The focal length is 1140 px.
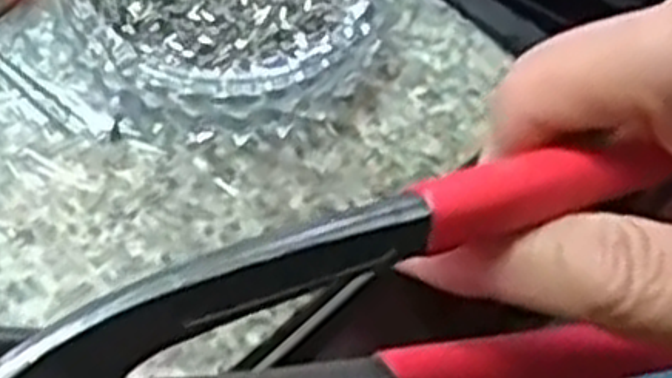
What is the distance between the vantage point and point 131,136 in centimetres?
41.6

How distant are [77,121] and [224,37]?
0.213 ft

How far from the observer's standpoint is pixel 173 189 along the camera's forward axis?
40.5cm

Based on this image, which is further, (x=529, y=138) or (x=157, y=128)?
(x=157, y=128)

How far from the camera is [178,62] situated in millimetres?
422

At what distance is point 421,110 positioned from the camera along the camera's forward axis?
0.446 m

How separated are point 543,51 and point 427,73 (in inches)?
10.22

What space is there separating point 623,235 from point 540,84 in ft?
0.091

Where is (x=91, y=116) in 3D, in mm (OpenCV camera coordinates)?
(-91, -27, 416)

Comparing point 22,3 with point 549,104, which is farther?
point 22,3

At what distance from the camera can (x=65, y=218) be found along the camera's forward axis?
0.391 metres

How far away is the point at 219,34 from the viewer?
43.4cm

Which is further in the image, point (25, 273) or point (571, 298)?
point (25, 273)

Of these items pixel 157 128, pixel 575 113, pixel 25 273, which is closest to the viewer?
pixel 575 113

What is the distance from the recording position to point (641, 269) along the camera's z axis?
191 mm

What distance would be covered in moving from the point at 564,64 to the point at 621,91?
0.034 feet

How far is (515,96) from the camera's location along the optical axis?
0.198 metres

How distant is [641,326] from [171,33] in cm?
27.4

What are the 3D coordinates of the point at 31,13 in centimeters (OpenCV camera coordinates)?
(-12.1, -7.0, 44.0)

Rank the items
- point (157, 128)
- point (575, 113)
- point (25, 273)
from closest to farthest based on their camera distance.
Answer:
point (575, 113), point (25, 273), point (157, 128)

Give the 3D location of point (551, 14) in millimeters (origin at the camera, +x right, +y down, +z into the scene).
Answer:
(85, -70, 467)

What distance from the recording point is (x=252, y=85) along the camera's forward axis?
1.342 feet

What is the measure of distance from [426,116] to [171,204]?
0.353 ft
